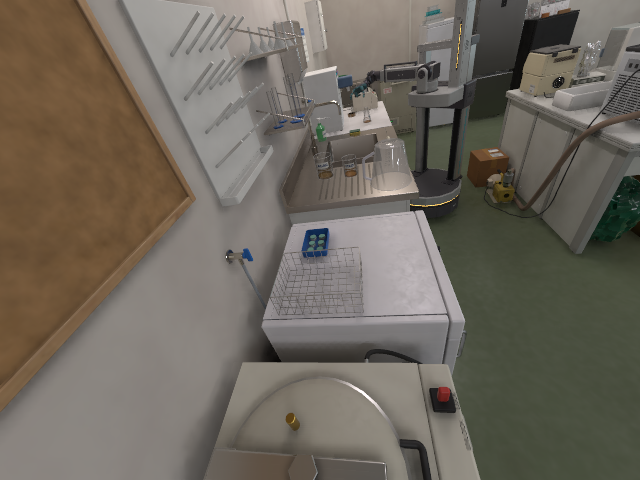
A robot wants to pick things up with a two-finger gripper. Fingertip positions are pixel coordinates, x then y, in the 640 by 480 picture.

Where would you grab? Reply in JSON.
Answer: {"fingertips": [[428, 387], [459, 403]]}

